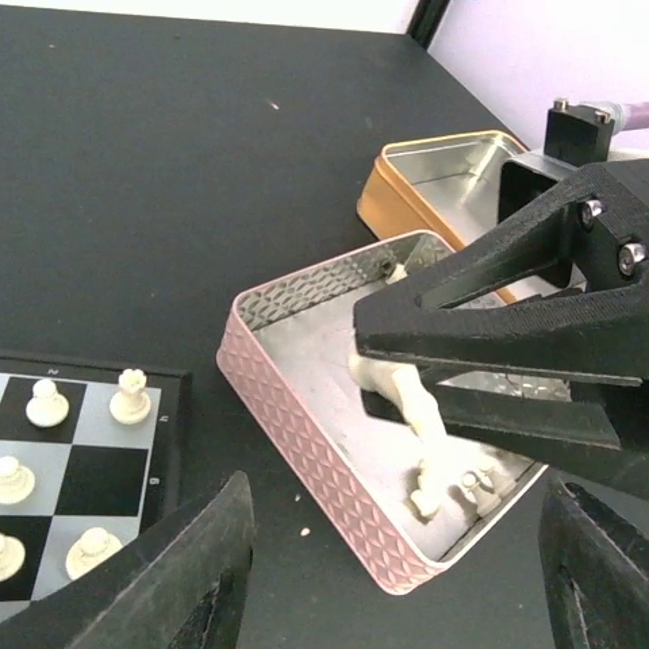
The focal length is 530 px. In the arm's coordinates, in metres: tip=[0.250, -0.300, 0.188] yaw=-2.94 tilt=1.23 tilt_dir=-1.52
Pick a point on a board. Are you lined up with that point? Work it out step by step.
Board: pixel (106, 473)
Where the gripper would land, going straight down: below the picture
Offset right in the picture ≈ -0.072 m
Offset up in the picture ≈ 0.068 m
Picture right, in the arm's axes = (cos(yaw), sin(yaw)) = (cos(-2.94), sin(-2.94)) = (-0.980, -0.200)
Picture up, in the arm's axes = (-sin(yaw), cos(yaw)) = (0.200, -0.980)
Move = offset right * picture right + offset up * picture up = -0.072 * (-0.980, -0.200) + 0.068 * (0.200, -0.980) = (0.084, -0.052) m
New position = tip + move = (0.250, -0.300) + (0.084, -0.052) = (0.334, -0.352) m
Distance to move = sqrt(0.084^2 + (-0.052)^2) = 0.099 m
Lined up (within 0.02 m)? 0.099 >= 0.02, so no
